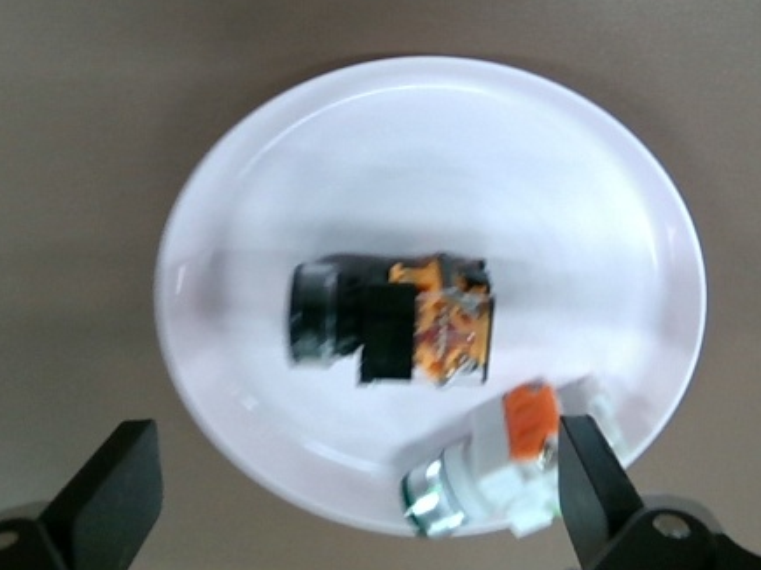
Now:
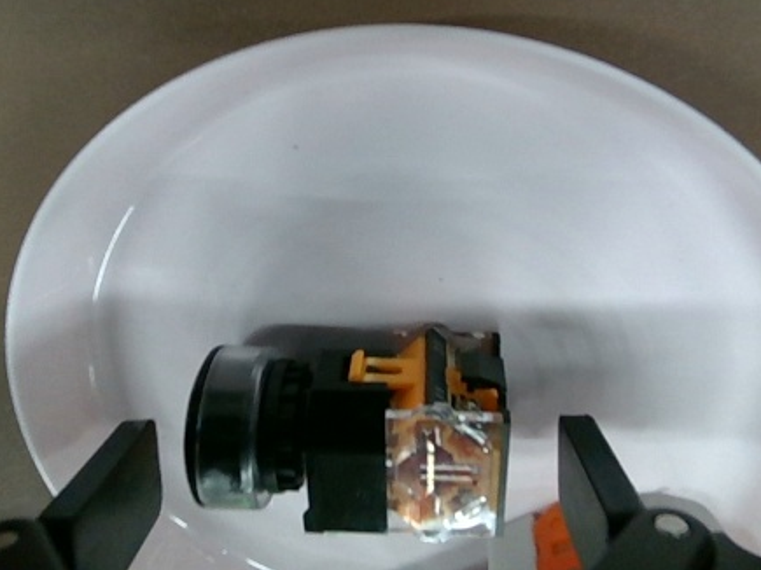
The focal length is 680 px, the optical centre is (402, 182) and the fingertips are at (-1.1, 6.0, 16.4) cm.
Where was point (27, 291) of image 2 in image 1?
[177, 225]
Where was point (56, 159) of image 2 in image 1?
[194, 140]
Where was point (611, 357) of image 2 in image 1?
[556, 276]
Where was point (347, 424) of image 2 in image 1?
[390, 304]
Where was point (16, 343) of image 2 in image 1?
[170, 256]
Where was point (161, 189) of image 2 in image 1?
[269, 160]
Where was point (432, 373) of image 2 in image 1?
[444, 276]
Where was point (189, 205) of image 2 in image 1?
[287, 170]
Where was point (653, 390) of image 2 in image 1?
[582, 298]
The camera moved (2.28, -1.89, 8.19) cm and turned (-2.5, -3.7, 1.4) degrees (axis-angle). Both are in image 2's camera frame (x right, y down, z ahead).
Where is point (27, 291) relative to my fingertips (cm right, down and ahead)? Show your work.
Same point in image 1: (177, 225)
Lens distortion: small
With the camera's turn undone = (177, 225) rotated by (2.5, 3.7, -1.4) degrees = (226, 200)
Disparity in x = 226 - 27 = 199 px
Pixels from centre = 226 - 402 = -176 px
Depth = (focal length · move right - pixels from centre · move ahead) / disparity = (680 · 2.28 - (-176) · 8.19) / 199 = (1550.4 - (-1441.44)) / 199 = 2991.84 / 199 = 15.0 cm
Right of the camera = (x - centre x) · depth / focal length = (27 - 402) · 15.0 / 680 = -8.3 cm
Down from the camera = (y - centre y) · depth / focal length = (291 - 182) · 15.0 / 680 = 2.4 cm
From the fingertips = (right, down, depth) - fingertips = (-8.3, 2.4, 15.0) - (-1.1, 6.0, 16.4) = (-7.2, -3.6, -1.4) cm
Would the fingertips close on that exact spot? no
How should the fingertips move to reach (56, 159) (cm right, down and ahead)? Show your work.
Same point in image 1: (194, 140)
Lens distortion: small
With the camera's turn undone = (194, 140) rotated by (2.5, 3.7, -1.4) degrees = (239, 116)
Disparity in x = 239 - 56 = 183 px
Pixels from centre = 239 - 402 = -163 px
Depth = (focal length · move right - pixels from centre · move ahead) / disparity = (680 · 2.28 - (-163) · 8.19) / 183 = (1550.4 - (-1334.97)) / 183 = 2885.37 / 183 = 15.8 cm
Right of the camera = (x - centre x) · depth / focal length = (56 - 402) · 15.8 / 680 = -8.0 cm
Down from the camera = (y - centre y) · depth / focal length = (159 - 182) · 15.8 / 680 = -0.5 cm
From the fingertips = (right, down, depth) - fingertips = (-8.0, -0.5, 15.8) - (-1.1, 6.0, 16.4) = (-6.9, -6.5, -0.6) cm
Would the fingertips close on that exact spot? no
